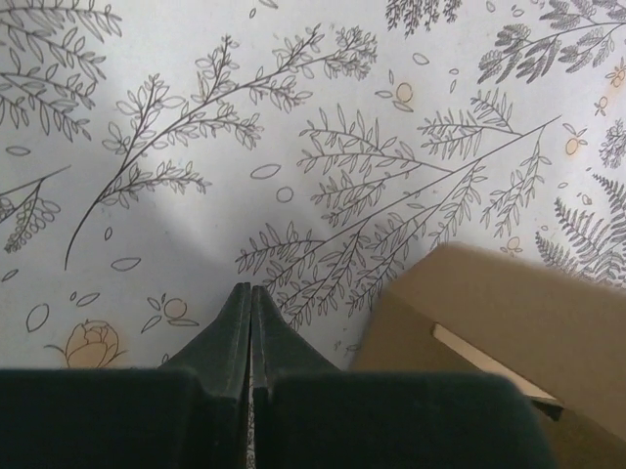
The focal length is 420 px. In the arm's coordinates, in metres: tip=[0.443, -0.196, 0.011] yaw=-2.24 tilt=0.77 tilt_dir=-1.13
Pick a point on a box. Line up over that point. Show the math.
Box: at (480, 312)
Going straight down, the gripper lands at: (248, 287)
Error right in the image ≈ 0.062 m
Error up in the image ≈ -0.002 m
Image right, in the arm's axes = (cos(yaw), sin(yaw)) = (cos(-2.24), sin(-2.24)) = (-0.620, -0.784)
Image up, in the arm's axes = (-sin(yaw), cos(yaw)) = (0.784, -0.620)
Move = error right × image right + error up × image up = 0.062 × (-0.620, -0.784) + (-0.002) × (0.784, -0.620) = (-0.040, -0.047) m
Target = tip + move = (0.443, -0.196) + (-0.040, -0.047) = (0.403, -0.243) m
Length of the move = √((-0.040)² + (-0.047)²) = 0.062 m
Lined up before the move (within 0.02 m)? 0.062 ≥ 0.02, so no
